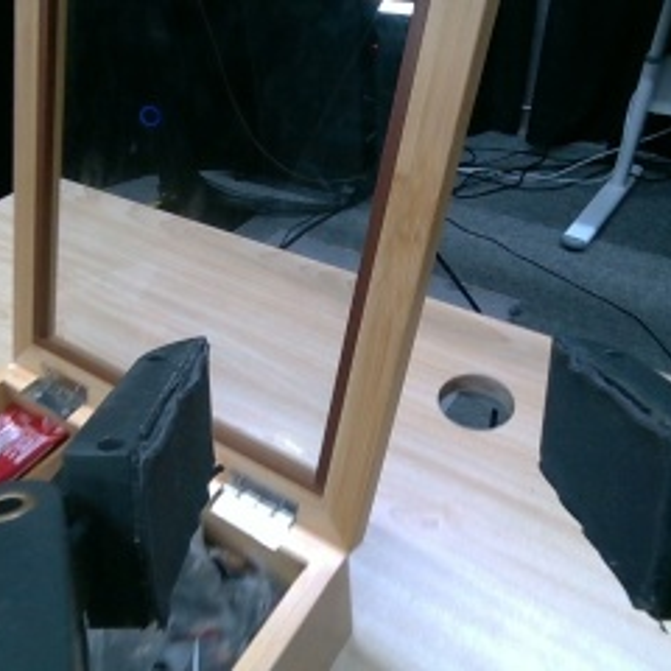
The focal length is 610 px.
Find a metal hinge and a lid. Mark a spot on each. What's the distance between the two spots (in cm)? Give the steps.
Metal hinge: at (250, 507), depth ≈ 26.7 cm
Lid: at (157, 211), depth ≈ 28.3 cm
Offset in the image plane ≈ 14.1 cm
Depth offset = 28.3 − 26.7 = 1.6 cm
Straight-line distance = √(offset in the image plane² + depth offset²) = √(14.1² + 1.6²) = 14.2 cm
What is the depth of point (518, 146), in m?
2.097
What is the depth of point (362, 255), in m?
0.222
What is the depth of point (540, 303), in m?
1.483
